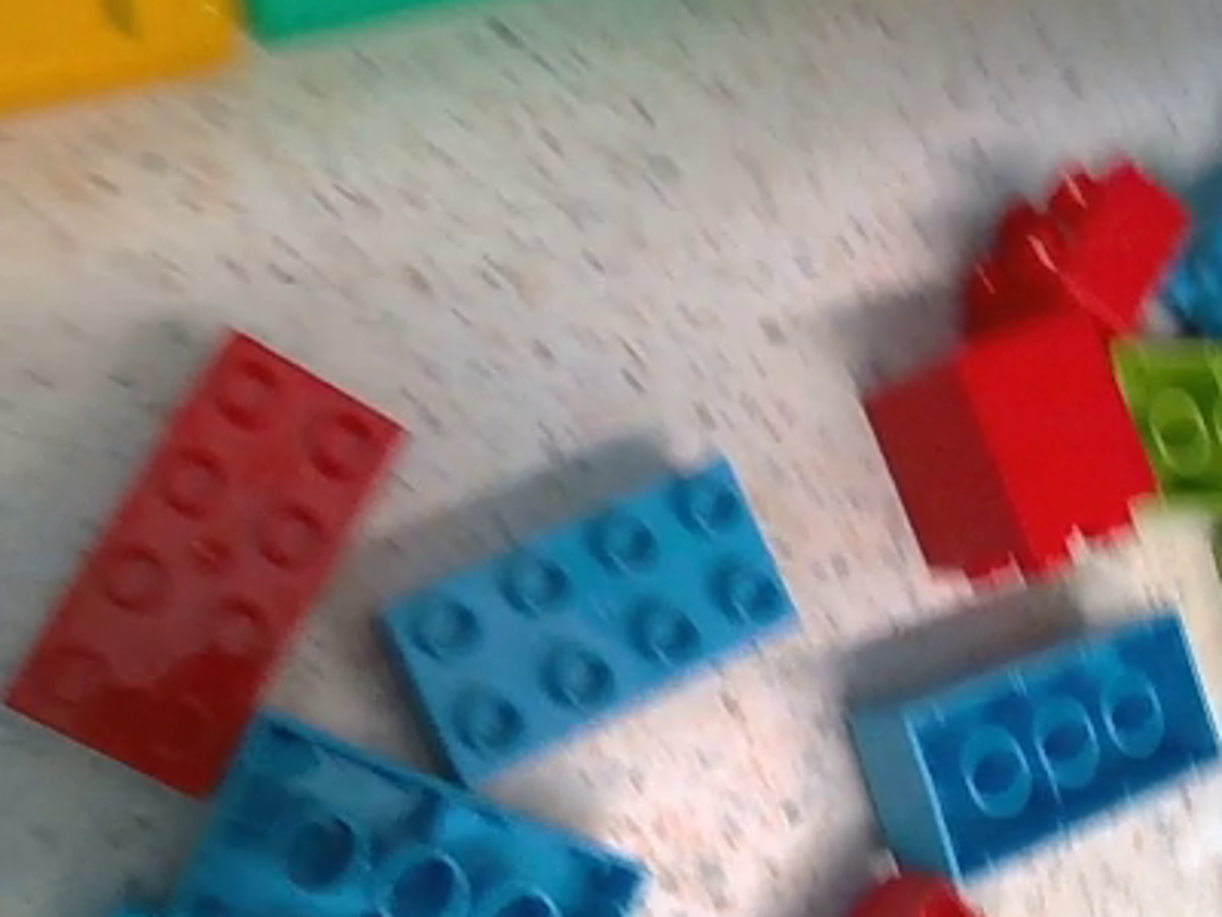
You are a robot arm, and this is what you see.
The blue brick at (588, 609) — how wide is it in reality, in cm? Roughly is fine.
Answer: 3 cm or so.
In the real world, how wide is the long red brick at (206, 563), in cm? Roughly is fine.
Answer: About 3 cm, judging by the image.
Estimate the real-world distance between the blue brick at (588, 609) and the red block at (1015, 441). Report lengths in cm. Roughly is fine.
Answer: Around 8 cm.
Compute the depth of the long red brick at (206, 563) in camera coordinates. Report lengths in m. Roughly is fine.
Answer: I'd say 0.17 m.
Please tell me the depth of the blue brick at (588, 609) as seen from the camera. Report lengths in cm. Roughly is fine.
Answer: Maybe 19 cm.
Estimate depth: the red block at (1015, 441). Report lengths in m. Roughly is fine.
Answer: About 0.21 m.
